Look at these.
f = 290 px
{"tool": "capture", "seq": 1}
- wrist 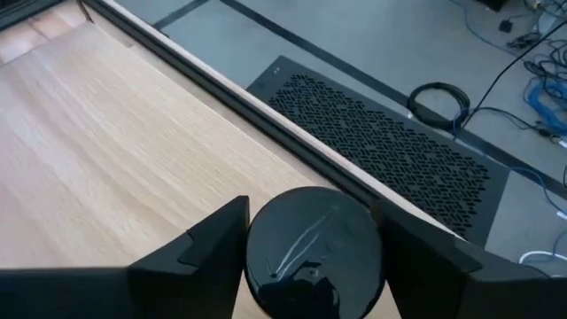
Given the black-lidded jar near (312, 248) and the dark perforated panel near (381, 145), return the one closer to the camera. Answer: black-lidded jar
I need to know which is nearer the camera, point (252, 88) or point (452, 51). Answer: point (252, 88)
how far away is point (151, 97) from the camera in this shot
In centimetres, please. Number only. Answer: 25.7
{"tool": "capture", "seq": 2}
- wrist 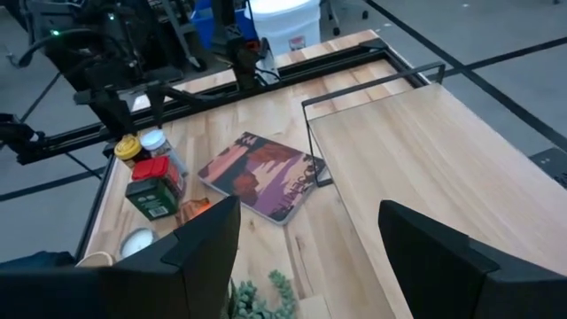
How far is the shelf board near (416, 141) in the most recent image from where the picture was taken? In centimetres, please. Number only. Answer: 34.3
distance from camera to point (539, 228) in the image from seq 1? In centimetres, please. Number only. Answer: 115.1
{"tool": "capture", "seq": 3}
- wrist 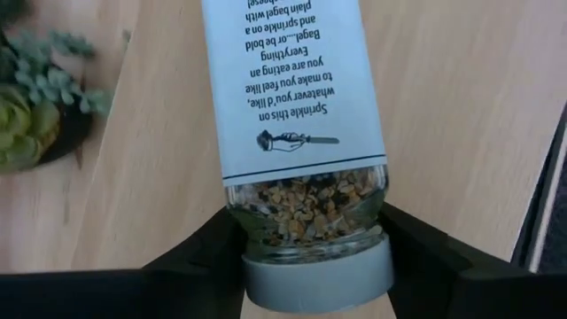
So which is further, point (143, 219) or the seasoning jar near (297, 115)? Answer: point (143, 219)
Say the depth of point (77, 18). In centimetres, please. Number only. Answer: 27.6
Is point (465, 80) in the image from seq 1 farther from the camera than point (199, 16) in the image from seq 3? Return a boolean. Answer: True
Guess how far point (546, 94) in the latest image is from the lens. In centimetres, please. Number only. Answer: 12.9
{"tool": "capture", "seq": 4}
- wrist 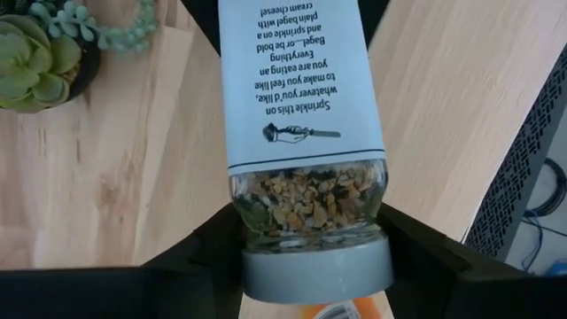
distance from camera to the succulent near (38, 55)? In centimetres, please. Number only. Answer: 19.3
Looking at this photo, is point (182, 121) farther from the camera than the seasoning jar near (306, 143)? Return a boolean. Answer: True
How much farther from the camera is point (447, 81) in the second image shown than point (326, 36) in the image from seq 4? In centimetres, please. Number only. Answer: 170.7
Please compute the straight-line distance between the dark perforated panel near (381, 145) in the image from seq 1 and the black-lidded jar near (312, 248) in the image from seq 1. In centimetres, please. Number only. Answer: 58.9
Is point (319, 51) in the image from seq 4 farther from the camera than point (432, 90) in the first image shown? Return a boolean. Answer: False
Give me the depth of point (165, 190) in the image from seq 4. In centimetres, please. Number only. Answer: 15.9
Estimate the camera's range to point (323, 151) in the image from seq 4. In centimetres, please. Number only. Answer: 7.5
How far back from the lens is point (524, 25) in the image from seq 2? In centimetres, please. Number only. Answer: 202.7
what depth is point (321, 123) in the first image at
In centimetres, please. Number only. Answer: 65.6
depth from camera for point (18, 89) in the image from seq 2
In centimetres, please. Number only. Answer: 289.9
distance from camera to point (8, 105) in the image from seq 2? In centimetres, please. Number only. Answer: 268.0
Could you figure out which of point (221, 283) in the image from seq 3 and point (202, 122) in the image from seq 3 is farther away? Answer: point (202, 122) in the image from seq 3
